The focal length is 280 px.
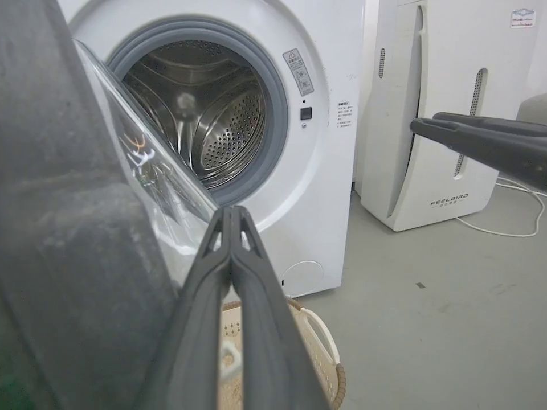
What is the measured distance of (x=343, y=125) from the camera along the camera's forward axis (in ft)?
1.75

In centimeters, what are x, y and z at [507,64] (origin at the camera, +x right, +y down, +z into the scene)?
(62.1, -37.5, 77.7)

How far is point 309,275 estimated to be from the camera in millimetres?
696

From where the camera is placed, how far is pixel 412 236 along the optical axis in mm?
974

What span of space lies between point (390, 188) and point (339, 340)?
1.697ft

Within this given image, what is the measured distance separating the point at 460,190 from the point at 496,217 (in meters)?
0.21

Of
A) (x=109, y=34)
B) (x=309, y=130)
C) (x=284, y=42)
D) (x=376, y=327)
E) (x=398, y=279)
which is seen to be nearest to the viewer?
(x=109, y=34)

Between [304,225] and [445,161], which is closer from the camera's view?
[304,225]

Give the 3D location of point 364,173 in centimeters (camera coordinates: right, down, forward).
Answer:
(32.5, -11.4, 106.2)

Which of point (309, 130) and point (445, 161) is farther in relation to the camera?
point (445, 161)

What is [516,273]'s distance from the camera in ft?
2.66

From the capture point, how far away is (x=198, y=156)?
0.85 m

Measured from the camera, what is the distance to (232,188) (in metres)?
0.55

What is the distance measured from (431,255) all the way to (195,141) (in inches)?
31.10

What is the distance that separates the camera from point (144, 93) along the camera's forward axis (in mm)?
726

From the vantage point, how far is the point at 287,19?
1.421 feet

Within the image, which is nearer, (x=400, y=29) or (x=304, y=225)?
(x=304, y=225)

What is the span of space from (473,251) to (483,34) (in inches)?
23.42

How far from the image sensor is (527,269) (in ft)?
2.68

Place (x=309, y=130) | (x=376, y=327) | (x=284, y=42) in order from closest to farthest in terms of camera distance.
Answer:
(x=284, y=42) < (x=309, y=130) < (x=376, y=327)

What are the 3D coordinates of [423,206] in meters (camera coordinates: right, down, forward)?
(0.473, 0.004, 0.951)

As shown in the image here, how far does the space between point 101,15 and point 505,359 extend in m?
0.95

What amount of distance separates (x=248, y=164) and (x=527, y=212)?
42.01 inches
